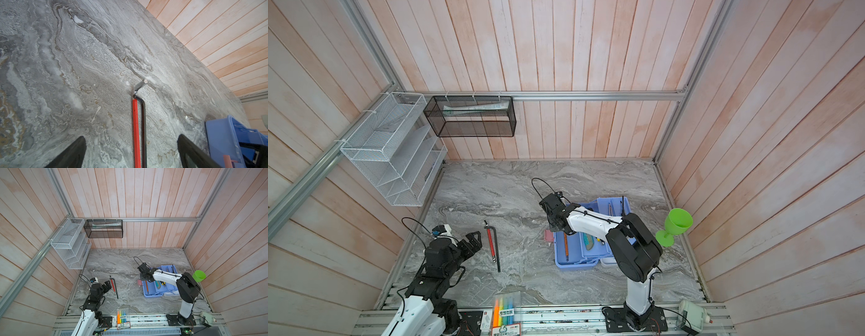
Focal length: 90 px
how much further forward from fingertips to the red hex key near column 136, row 123
A. 3 inches
B. 2 inches
A

Would the tool's pointing direction hit within 1.3 inches of the red hex key near column 136, row 123?
A. No
B. Yes
A

